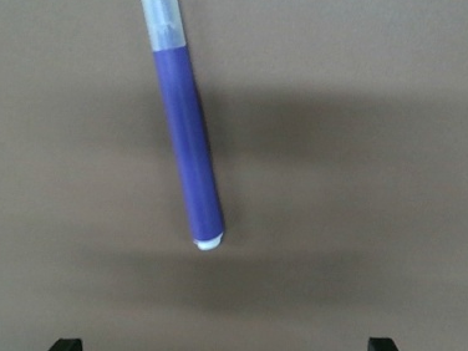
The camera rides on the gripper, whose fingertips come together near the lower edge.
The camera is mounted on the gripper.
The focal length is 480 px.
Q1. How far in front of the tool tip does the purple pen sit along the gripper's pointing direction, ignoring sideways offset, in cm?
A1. 6.2 cm

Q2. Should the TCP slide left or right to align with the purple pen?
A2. Left

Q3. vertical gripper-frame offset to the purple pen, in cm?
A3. Up: 7.3 cm

